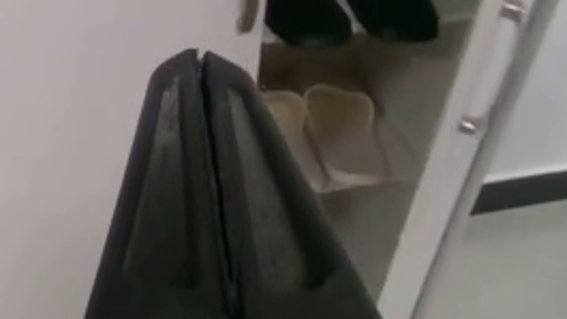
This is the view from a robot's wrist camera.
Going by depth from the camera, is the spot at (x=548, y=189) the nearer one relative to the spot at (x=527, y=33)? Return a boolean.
false
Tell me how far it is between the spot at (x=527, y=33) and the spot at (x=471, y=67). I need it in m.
about 0.052 m
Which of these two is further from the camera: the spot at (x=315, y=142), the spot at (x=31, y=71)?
the spot at (x=315, y=142)
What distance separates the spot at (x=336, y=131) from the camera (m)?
about 0.787 m
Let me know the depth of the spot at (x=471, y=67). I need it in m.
about 0.652 m
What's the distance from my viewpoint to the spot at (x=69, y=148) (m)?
about 0.529 m
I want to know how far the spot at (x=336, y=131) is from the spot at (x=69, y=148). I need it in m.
about 0.342 m
